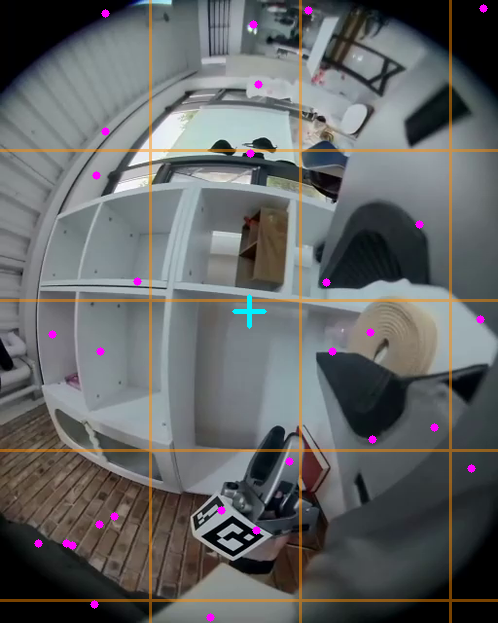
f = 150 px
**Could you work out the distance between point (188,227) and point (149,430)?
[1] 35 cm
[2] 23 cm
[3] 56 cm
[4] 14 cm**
3

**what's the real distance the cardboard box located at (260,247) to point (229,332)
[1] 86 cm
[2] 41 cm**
2

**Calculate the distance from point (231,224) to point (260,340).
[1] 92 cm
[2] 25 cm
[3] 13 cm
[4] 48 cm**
4

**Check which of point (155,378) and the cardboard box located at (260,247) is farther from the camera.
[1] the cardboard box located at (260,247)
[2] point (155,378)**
2

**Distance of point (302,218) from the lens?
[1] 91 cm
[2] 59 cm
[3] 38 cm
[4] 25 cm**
3

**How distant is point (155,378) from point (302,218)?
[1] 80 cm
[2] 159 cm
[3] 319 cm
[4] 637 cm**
1

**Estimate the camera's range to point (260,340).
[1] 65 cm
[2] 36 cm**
1

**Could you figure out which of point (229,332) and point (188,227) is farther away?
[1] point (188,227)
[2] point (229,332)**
2

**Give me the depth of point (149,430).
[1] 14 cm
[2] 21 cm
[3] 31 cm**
3

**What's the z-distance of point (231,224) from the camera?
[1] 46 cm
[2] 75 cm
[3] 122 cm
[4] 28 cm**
1

